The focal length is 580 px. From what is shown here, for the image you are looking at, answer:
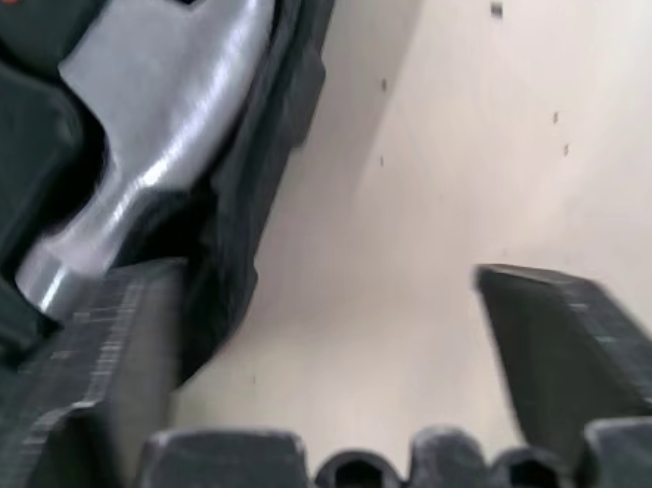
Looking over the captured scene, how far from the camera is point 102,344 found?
6.8 centimetres

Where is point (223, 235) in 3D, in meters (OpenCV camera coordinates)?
(-0.018, -0.002, 0.101)

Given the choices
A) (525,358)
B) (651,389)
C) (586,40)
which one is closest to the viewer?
(651,389)

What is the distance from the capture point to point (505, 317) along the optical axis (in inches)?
4.04

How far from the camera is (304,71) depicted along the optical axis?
0.343 feet

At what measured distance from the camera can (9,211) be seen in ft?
0.343

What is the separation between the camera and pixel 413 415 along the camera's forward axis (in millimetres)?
118

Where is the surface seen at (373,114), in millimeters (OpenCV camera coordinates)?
(10, -26, 120)

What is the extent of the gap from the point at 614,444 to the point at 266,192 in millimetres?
68

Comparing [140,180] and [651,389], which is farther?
[140,180]

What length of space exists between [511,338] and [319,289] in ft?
0.128

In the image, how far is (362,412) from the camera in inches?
4.71

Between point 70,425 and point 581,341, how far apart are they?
0.061m

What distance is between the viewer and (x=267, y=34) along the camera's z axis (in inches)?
3.90

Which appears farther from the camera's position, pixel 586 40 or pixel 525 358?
pixel 586 40

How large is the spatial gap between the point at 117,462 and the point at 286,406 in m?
0.061

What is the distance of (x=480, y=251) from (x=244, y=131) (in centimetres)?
5.2

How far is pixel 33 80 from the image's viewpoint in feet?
0.337

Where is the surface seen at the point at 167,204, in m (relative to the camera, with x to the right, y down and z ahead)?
(-0.028, -0.007, 0.101)

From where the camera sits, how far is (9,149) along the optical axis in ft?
0.341

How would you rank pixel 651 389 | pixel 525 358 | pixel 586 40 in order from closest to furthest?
pixel 651 389 → pixel 525 358 → pixel 586 40

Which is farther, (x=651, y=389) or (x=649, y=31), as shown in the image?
(x=649, y=31)
